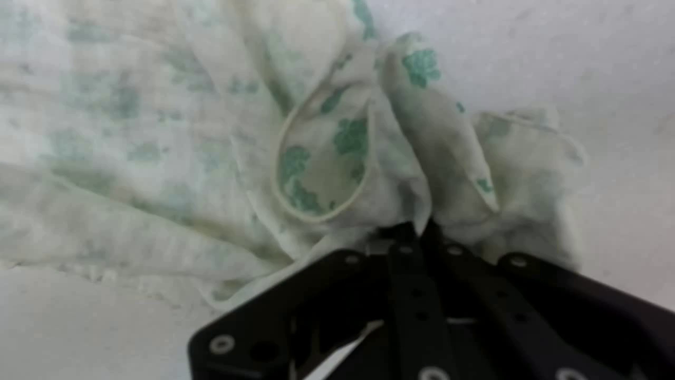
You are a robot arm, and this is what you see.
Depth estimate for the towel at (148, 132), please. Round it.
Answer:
Looking through the camera, the towel at (148, 132) is about 6 in away.
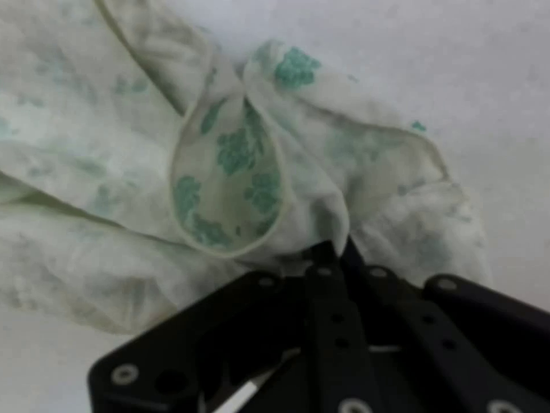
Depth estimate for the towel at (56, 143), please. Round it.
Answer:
Looking through the camera, the towel at (56, 143) is about 6 in away.
